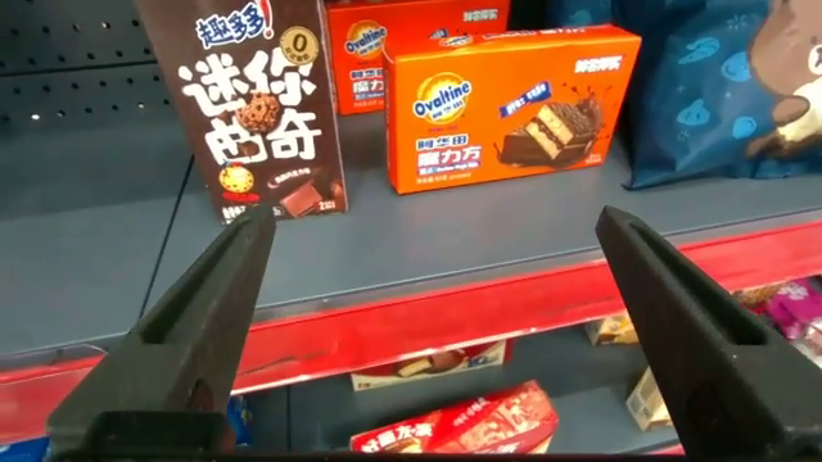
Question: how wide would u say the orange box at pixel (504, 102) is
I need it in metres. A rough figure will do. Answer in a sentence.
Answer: For the orange box at pixel (504, 102), the width is 0.10 metres.

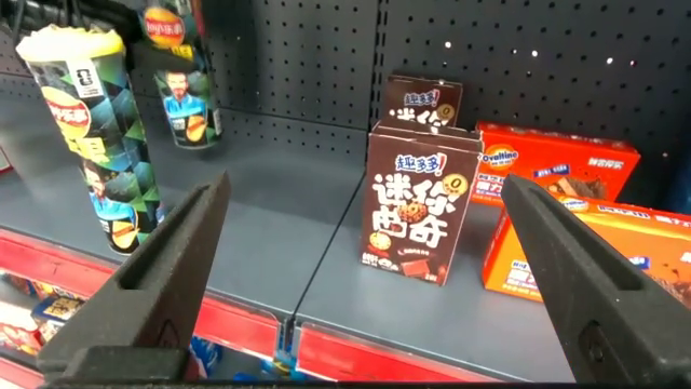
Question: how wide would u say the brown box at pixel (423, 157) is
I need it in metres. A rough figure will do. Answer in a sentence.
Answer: For the brown box at pixel (423, 157), the width is 0.09 metres.

